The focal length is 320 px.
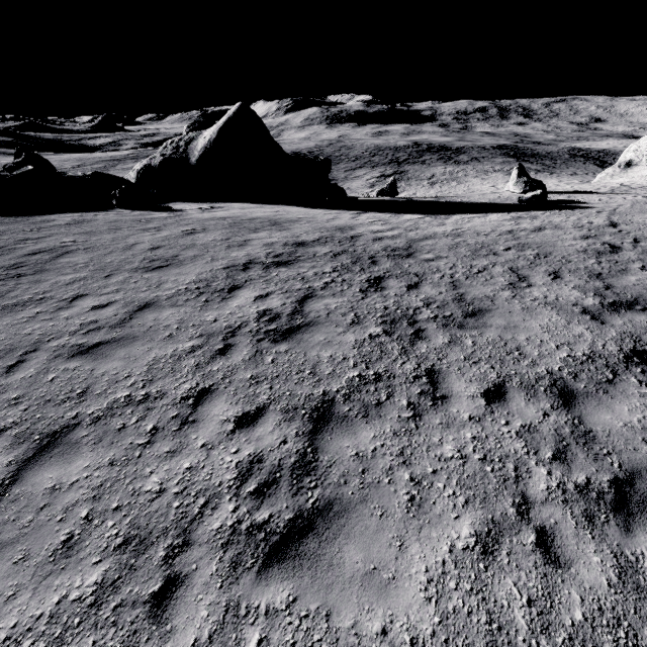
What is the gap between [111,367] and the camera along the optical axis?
6328 millimetres

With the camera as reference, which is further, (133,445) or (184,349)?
(184,349)

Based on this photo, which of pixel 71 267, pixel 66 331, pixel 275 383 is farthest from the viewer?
pixel 71 267

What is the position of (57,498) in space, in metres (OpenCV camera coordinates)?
(-3.45, 2.27, 4.20)

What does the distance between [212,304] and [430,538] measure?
6.81 meters

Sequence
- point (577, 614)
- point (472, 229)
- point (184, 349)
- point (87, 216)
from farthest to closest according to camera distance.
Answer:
point (87, 216)
point (472, 229)
point (184, 349)
point (577, 614)

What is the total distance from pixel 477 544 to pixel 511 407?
2362 mm

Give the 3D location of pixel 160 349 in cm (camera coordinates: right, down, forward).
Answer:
(-342, 54, 677)

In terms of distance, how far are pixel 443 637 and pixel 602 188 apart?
31067 millimetres

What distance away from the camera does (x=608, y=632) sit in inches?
117

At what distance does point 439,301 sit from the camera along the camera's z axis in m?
8.14

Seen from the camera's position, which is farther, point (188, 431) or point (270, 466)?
point (188, 431)

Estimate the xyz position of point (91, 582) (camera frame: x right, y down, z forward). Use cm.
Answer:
(-246, 274, 342)

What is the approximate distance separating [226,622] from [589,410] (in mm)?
5747

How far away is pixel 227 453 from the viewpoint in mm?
4688

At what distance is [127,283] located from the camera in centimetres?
941

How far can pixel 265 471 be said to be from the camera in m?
4.43

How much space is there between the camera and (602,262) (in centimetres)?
988

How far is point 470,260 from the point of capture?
1039 centimetres

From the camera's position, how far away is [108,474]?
14.6ft

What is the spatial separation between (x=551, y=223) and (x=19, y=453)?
17.3 metres

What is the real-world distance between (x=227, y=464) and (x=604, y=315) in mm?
8533

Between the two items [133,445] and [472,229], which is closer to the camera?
[133,445]
